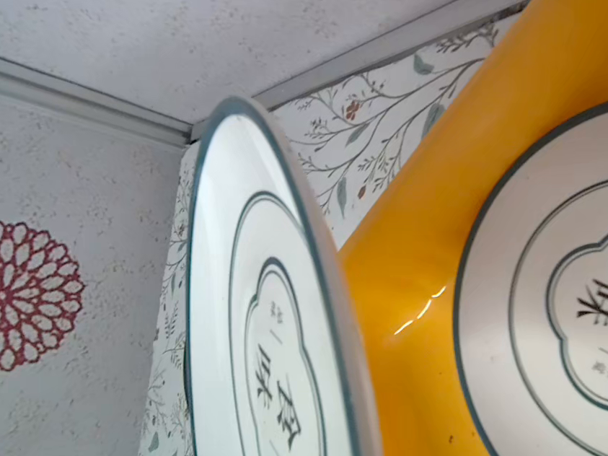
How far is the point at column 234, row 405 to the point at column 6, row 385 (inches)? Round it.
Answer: Around 22 inches.
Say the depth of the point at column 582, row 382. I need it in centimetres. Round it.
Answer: I'd estimate 19 centimetres.
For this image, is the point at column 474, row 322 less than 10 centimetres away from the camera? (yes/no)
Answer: no
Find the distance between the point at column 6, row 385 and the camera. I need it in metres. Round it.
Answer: The camera is 0.65 metres from the point at column 6, row 385.
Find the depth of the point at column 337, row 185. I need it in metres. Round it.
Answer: That's 0.40 metres.
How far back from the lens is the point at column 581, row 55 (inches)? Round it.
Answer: I'd estimate 8 inches.
